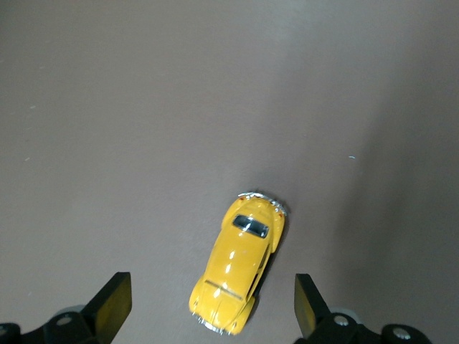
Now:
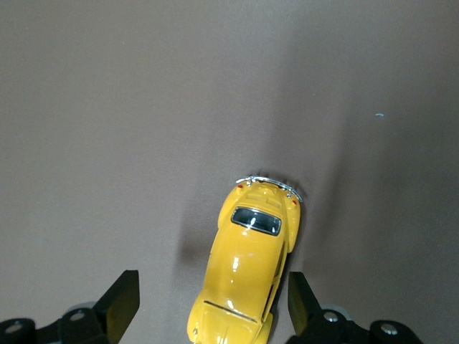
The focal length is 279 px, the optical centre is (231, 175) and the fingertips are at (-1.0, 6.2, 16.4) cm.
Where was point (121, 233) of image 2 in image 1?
[144, 224]
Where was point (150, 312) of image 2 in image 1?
[160, 288]
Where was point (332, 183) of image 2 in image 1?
[311, 204]
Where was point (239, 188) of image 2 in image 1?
[241, 200]
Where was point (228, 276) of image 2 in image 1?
[225, 265]
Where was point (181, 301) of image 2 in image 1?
[185, 281]
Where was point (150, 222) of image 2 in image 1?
[168, 218]
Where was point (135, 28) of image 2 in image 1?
[173, 64]
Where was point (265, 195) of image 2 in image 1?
[259, 207]
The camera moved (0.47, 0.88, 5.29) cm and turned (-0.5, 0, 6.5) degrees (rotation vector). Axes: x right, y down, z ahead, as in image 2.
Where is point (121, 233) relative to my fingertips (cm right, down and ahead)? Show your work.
Match in image 1: (144, 224)
Lens distortion: small
Without the rotation = (144, 224) rotated by (0.5, 0, -6.5) degrees = (150, 231)
Parallax in x = 150 - 121 = 29 px
Pixels from centre = 150 - 231 = -81 px
Depth = (focal length * move right - pixels from centre * move ahead) / parallax = (279 * 0.47 - (-81) * 5.29) / 29 = (131.13 - (-428.49)) / 29 = 559.62 / 29 = 19.3 cm
Right of the camera = (x - centre x) * depth / focal length = (121 - 231) * 19.3 / 279 = -7.6 cm
Down from the camera = (y - centre y) * depth / focal length = (233 - 175) * 19.3 / 279 = 4.0 cm
From the fingertips = (right, down, depth) - fingertips = (-7.6, 4.0, 19.3) - (-1.0, 6.2, 16.4) = (-6.6, -2.2, 2.9) cm
Is that point where the fingertips would close? no
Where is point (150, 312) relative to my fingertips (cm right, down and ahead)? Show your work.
Match in image 1: (160, 288)
Lens distortion: small
Without the rotation = (160, 288) rotated by (0.5, 0, -6.5) degrees = (173, 292)
Parallax in x = 173 - 150 = 23 px
Pixels from centre = 173 - 231 = -58 px
Depth = (focal length * move right - pixels from centre * move ahead) / parallax = (279 * 0.47 - (-58) * 5.29) / 23 = (131.13 - (-306.82)) / 23 = 437.95 / 23 = 19.0 cm
Right of the camera = (x - centre x) * depth / focal length = (150 - 231) * 19.0 / 279 = -5.5 cm
Down from the camera = (y - centre y) * depth / focal length = (312 - 175) * 19.0 / 279 = 9.3 cm
From the fingertips = (right, down, depth) - fingertips = (-5.5, 9.3, 19.0) - (-1.0, 6.2, 16.4) = (-4.5, 3.1, 2.6) cm
Is that point where the fingertips would close? no
